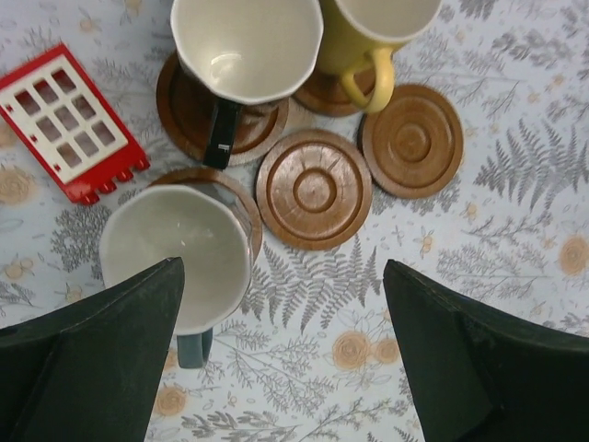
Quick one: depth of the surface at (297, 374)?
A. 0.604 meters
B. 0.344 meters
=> B. 0.344 meters
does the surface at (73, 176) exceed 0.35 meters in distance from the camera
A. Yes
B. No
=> B. No
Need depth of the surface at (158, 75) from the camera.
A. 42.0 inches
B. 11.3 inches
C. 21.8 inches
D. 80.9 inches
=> B. 11.3 inches
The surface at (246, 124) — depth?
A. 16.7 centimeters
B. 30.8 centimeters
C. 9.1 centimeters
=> B. 30.8 centimeters
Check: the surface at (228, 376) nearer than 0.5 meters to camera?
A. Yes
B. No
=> A. Yes
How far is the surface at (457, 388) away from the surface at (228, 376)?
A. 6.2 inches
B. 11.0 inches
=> B. 11.0 inches
